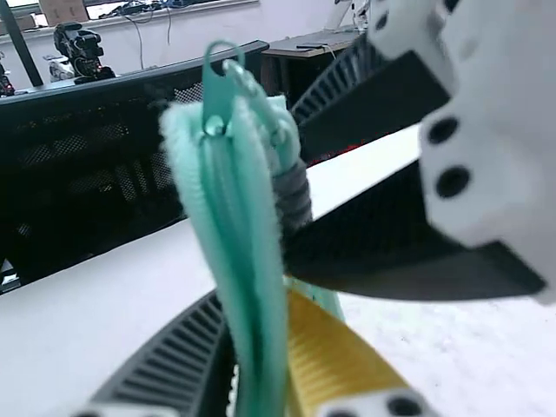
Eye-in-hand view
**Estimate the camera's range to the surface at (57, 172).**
around 565mm

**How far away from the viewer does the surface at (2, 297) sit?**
around 436mm

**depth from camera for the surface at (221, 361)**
around 96mm

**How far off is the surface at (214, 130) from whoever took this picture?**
around 97mm

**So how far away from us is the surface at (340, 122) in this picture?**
around 123mm

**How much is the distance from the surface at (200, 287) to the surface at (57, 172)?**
around 325mm

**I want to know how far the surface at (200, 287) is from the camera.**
around 389mm

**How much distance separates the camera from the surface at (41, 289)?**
around 435mm

